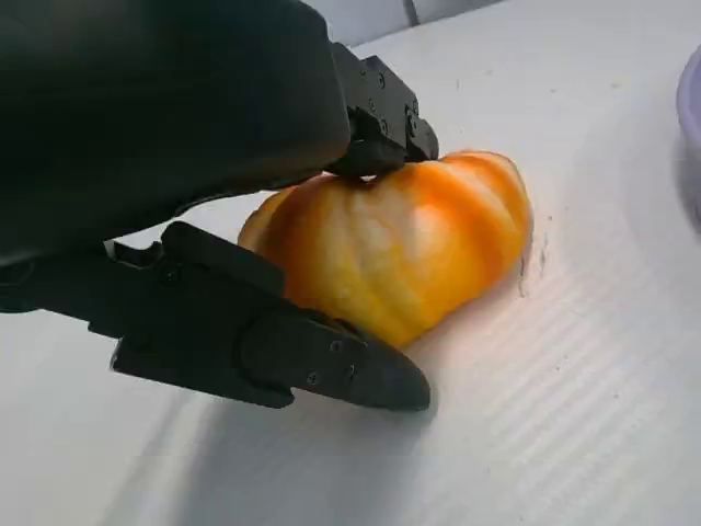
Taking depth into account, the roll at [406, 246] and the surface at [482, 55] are 21.8 centimetres apart.
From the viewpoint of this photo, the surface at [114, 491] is 17.0 centimetres away.
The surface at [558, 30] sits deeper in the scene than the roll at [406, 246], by 13.8 centimetres.
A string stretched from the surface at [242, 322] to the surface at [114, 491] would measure 13.2 centimetres.
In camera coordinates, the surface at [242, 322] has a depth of 9.2 centimetres.
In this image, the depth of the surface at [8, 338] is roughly 29.9 centimetres.
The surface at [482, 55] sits 28.9 centimetres from the camera.
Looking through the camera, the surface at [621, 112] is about 19.4 centimetres away.
